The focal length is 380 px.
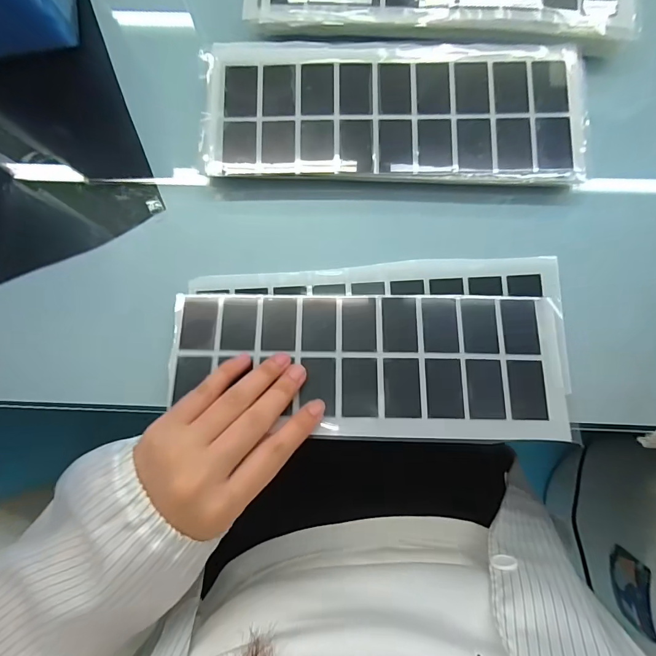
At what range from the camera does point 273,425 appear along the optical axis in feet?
0.762

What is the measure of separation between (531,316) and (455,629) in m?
0.203

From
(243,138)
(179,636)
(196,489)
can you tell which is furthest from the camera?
(243,138)

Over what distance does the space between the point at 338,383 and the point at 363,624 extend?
14.3 cm

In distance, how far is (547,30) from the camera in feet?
0.911

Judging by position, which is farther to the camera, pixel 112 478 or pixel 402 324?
pixel 402 324

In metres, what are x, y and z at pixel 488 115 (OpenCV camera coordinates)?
(0.119, -0.157, 0.279)

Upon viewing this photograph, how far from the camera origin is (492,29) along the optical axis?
0.277 meters

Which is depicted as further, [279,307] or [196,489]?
[279,307]

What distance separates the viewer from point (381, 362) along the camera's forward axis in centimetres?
26.4

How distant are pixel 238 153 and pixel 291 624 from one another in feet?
1.023

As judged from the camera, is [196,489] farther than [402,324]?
No

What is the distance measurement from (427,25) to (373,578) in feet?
1.336

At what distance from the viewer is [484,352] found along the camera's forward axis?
0.266 metres

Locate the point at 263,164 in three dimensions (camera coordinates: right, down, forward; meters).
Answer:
(-0.048, -0.120, 0.278)

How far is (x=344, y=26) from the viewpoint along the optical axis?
0.281m

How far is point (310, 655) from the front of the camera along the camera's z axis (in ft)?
0.672

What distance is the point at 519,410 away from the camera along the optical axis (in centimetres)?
25.6

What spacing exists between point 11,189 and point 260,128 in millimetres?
266

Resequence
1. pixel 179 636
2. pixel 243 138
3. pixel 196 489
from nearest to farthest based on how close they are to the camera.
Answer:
pixel 196 489 → pixel 179 636 → pixel 243 138

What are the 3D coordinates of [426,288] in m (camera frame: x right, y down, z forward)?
(0.073, -0.029, 0.279)

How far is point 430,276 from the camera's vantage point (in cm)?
28.1

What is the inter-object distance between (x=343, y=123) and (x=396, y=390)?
19.8cm
